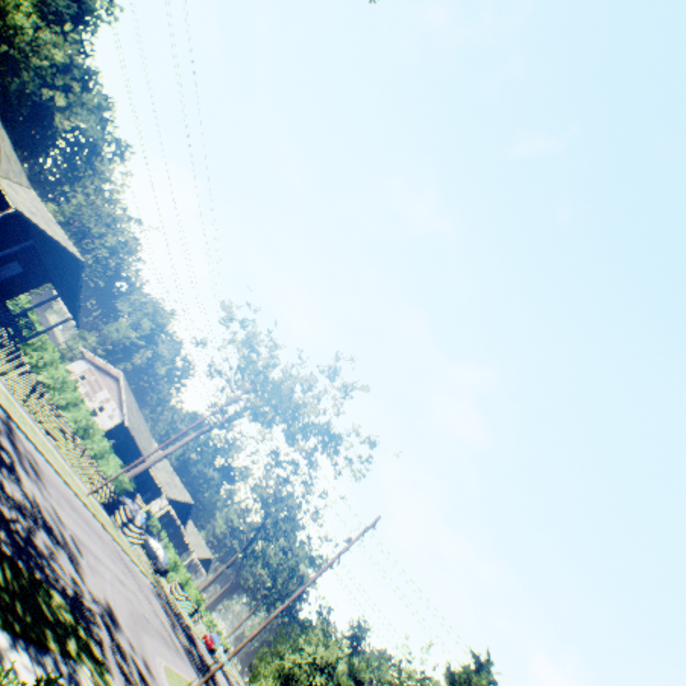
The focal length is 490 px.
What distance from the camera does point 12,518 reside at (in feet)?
41.0

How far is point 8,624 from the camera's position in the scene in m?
8.57

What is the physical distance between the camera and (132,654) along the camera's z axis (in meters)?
17.8

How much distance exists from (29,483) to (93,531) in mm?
9388

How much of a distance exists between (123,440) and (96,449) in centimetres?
1763

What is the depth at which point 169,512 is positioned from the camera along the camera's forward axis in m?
78.4

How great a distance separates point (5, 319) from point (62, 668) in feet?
91.4

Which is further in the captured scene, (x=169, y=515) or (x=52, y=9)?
(x=169, y=515)

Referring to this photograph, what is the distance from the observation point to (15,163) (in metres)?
33.2

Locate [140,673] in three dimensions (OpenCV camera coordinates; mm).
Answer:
(-6980, 10989, 17439)

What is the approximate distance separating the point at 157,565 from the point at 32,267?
30767 mm

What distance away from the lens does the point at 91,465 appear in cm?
3069

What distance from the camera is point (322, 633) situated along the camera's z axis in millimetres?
25584

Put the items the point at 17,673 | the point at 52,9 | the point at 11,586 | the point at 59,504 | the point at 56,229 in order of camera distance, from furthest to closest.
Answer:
1. the point at 52,9
2. the point at 56,229
3. the point at 59,504
4. the point at 11,586
5. the point at 17,673

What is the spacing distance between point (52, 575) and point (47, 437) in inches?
602

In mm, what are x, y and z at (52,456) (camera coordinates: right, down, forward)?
(-14512, 5441, 23903)

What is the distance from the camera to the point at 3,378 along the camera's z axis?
2195 cm

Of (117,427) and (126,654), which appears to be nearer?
(126,654)

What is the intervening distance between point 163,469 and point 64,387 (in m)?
24.1

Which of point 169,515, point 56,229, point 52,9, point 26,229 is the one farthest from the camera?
point 169,515

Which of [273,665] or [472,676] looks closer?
[273,665]

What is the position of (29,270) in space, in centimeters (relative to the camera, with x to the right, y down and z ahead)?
(-2436, -570, 3546)

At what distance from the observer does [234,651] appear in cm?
2355
